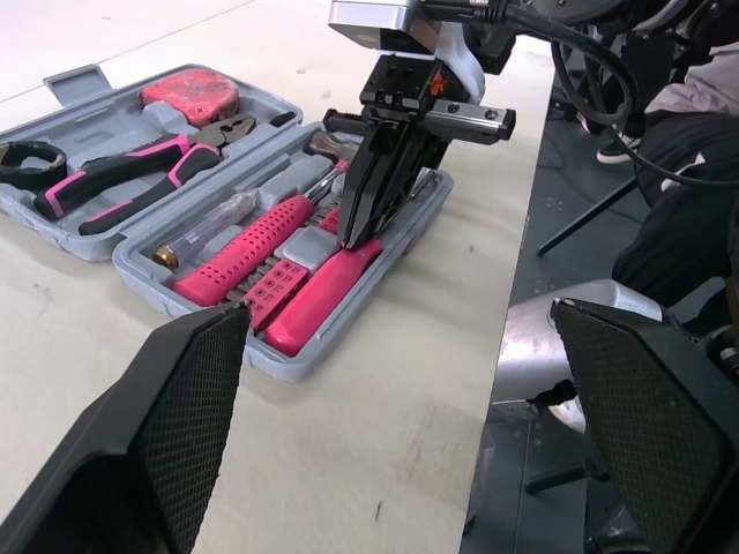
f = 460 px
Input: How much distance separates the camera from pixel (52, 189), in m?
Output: 0.240 metres
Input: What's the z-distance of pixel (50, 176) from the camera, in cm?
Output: 25.2 centimetres
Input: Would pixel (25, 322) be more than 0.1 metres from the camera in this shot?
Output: Yep
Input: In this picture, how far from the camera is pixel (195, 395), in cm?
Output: 7.2 centimetres
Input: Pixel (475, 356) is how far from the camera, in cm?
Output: 23.5 centimetres
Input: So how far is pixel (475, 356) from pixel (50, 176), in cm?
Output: 25.6 centimetres
